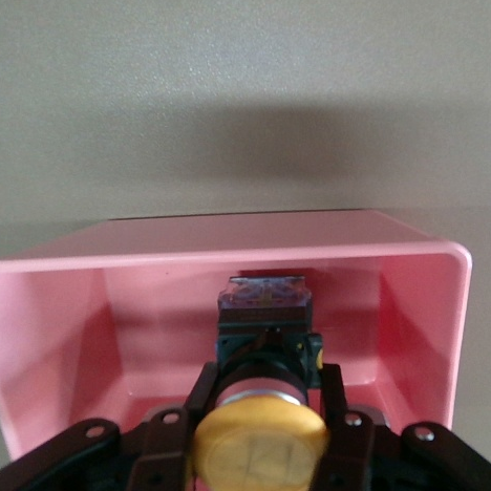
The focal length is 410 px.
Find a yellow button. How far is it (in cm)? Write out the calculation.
Position in the image: (262, 443)
Edges: (194, 443), (325, 443)
Size in pixels = 325 - 194 = 131 px
Physical size ≈ 3.4 cm
Depth = focal length × physical size / size in pixels = 410 × 3.4 / 131 = 10.6 cm
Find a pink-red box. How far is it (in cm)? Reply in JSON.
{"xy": [92, 323], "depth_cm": 17.2}
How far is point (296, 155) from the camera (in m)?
0.176
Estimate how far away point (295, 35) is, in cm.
16.1
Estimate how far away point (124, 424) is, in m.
0.191
